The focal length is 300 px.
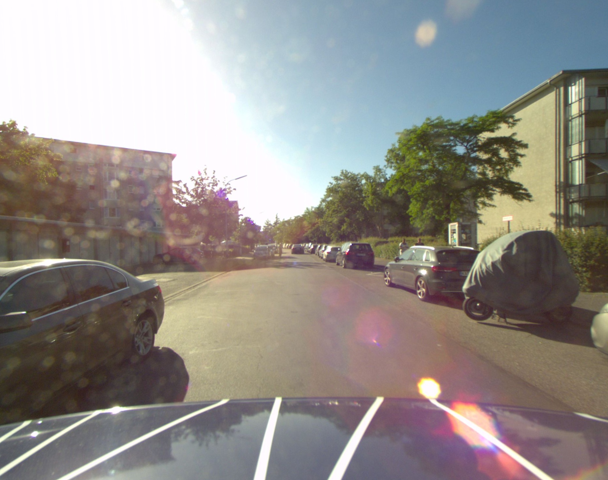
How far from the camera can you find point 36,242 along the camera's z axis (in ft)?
43.1

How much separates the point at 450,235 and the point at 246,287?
45.6ft

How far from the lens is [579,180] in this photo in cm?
2052

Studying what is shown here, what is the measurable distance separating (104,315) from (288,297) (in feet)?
20.2

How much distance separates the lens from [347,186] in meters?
59.9

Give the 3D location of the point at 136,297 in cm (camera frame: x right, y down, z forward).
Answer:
(-238, 81, 402)

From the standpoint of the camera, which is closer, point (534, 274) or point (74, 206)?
point (534, 274)

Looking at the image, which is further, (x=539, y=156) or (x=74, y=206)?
(x=74, y=206)

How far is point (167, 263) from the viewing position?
2511cm

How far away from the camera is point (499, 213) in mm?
27507

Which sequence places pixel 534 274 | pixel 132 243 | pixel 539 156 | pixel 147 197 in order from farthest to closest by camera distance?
1. pixel 147 197
2. pixel 539 156
3. pixel 132 243
4. pixel 534 274

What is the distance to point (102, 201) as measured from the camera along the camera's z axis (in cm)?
4210

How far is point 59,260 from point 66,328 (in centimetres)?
1578

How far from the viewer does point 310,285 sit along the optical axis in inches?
462

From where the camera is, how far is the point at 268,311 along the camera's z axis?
7.22 m

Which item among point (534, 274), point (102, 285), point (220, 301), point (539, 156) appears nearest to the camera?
point (102, 285)

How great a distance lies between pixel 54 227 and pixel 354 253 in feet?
51.7

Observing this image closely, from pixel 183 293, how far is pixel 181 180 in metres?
35.5

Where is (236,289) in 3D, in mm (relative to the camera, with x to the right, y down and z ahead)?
(-2600, 1857, 11070)

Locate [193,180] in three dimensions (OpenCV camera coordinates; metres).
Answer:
(-13.51, -7.19, 35.53)

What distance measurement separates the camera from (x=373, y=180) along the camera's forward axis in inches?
2077

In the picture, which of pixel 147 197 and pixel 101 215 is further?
pixel 147 197

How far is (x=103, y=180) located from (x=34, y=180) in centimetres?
2256
